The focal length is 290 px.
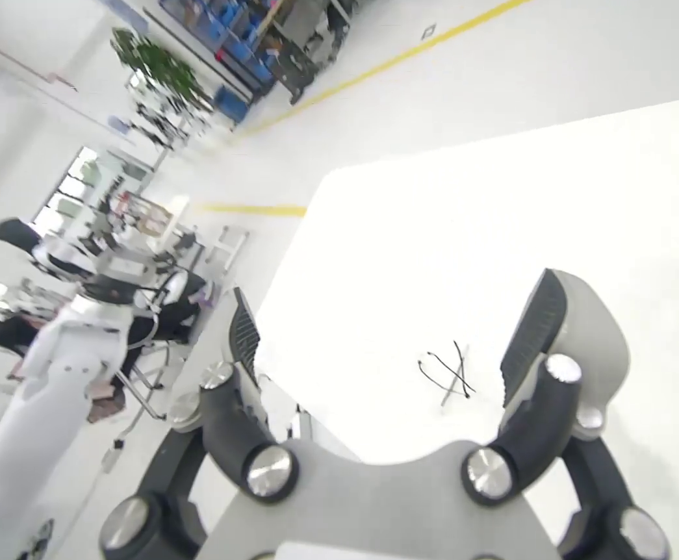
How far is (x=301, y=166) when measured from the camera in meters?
2.921

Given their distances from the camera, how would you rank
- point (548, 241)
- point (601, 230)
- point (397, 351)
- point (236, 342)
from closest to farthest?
point (236, 342) → point (601, 230) → point (548, 241) → point (397, 351)

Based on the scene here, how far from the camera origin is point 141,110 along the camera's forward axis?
558.8 cm

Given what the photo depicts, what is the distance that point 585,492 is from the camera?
6.5cm

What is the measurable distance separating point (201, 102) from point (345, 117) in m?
3.629

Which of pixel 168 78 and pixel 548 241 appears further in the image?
pixel 168 78

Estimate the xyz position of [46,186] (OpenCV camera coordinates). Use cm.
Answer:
(-486.1, -162.6, 572.2)

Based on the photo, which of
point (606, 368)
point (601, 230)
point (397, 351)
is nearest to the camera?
point (606, 368)

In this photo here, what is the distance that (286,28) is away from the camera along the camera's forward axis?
137.72 inches

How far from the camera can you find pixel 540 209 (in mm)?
380

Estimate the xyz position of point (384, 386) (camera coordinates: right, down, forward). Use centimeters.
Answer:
(7.8, 17.3, 47.4)

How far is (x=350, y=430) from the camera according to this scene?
49.1cm

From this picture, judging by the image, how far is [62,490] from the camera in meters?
3.821

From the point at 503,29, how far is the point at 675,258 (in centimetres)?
204.9

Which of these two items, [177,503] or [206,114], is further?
[206,114]

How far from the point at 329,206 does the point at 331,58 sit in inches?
141.55

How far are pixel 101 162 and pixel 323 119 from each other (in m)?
5.065

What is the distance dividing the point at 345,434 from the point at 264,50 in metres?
4.863

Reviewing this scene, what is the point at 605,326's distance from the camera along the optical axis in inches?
2.80

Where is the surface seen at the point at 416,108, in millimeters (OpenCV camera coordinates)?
(547, -1206, 1904)

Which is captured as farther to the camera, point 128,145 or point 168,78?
point 128,145

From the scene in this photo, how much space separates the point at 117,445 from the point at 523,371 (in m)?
4.044

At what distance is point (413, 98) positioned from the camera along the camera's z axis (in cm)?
196.6
